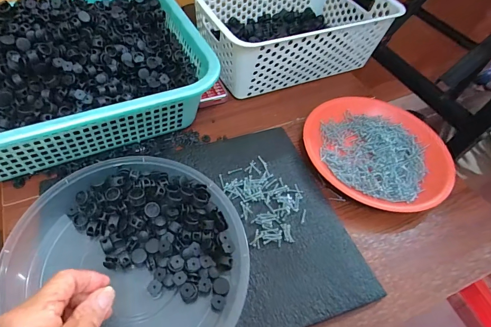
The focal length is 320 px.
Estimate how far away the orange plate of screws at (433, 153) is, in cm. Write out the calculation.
Edge pixels: (306, 118), (452, 190)
True size: about 23.0 cm
Size in the image = sqrt((452 - 306)^2 + (190 - 118)^2) = 163 px
Distance = focal length * true size / size in the image = 320 * 23.0 / 163 = 45.2 cm
